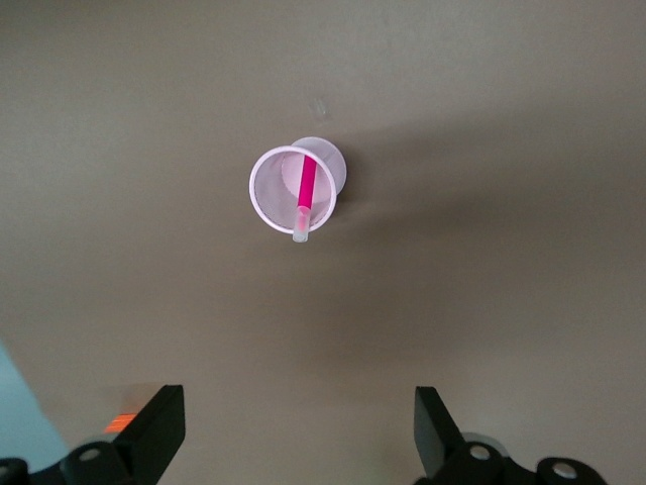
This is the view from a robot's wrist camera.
Seen from the camera, the pink cup @ (271,186) lies at a depth of 44.3 cm.
From the look of it, the point at (629,411) is 51.8 cm from the camera.
The picture puts the point at (418,274) at a depth of 50.2 cm.
The point at (568,236) lies at roughly 44.8 cm from the camera.
Seen from the camera, the point at (510,241) lies at a depth of 46.3 cm.
Along the camera's viewing axis, the point at (195,228) is 54.0 cm out.
The camera is separated from the point at (618,361) by 49.4 cm.
